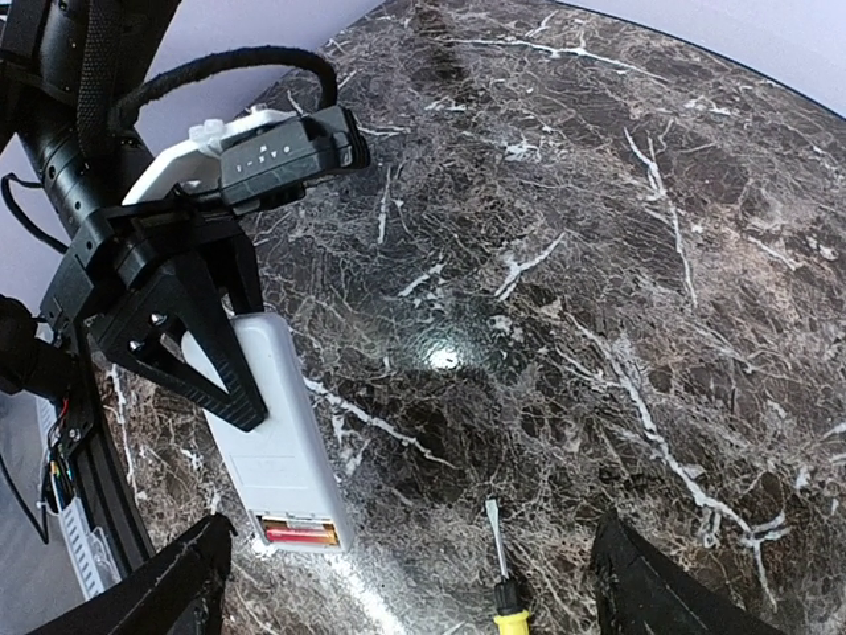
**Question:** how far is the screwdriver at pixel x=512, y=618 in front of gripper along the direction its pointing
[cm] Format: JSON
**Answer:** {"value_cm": 5.1}

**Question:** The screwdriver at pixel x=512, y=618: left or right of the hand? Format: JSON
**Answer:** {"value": "right"}

